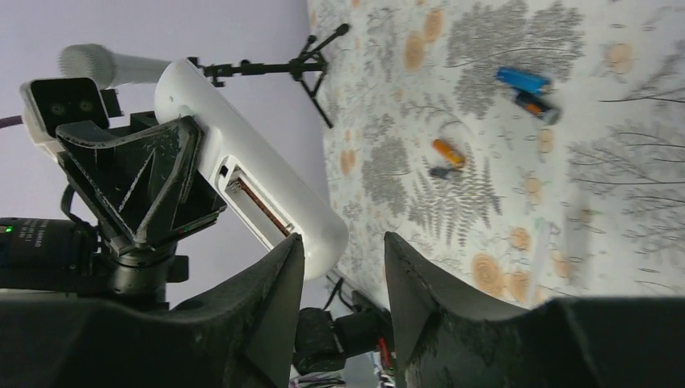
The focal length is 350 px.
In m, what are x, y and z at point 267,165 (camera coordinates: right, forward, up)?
(-0.039, 0.174, 0.016)

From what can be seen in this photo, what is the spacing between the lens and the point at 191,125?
0.582 feet

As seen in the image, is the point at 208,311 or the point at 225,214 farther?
the point at 225,214

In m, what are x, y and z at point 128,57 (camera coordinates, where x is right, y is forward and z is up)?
(-0.256, 0.407, 0.165)

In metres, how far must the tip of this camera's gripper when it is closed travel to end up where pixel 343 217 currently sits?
0.52

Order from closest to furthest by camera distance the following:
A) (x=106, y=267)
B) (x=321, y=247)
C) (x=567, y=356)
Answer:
(x=567, y=356), (x=321, y=247), (x=106, y=267)

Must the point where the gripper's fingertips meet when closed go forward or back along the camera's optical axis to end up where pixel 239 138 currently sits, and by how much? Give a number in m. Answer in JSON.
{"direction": "forward", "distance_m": 0.029}

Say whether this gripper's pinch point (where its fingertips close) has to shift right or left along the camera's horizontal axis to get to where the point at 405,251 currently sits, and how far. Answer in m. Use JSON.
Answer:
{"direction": "right", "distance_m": 0.020}

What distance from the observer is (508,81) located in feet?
0.81

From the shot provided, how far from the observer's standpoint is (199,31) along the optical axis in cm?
73.0

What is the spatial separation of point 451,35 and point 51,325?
342 mm

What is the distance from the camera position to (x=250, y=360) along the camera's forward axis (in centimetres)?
6.8

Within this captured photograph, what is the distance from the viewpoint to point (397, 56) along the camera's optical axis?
0.40m

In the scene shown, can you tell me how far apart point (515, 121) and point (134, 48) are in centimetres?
74.1

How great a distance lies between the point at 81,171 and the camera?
0.23 meters

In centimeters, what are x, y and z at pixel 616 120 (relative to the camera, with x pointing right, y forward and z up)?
(15.0, 19.1, 4.3)

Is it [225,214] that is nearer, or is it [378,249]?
[378,249]

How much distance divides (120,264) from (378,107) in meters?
0.34

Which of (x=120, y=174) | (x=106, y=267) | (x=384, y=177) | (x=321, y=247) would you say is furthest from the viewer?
(x=384, y=177)

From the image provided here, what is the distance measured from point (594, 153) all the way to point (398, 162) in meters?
0.24

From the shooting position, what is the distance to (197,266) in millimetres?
759

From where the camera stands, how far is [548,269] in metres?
0.25

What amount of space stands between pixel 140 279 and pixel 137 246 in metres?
0.09

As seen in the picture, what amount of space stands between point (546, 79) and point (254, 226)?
0.21 metres

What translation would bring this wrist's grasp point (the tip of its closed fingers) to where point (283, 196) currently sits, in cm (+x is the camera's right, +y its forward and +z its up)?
(-2.9, 2.0, 1.9)

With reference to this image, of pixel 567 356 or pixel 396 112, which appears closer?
pixel 567 356

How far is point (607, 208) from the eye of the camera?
0.663ft
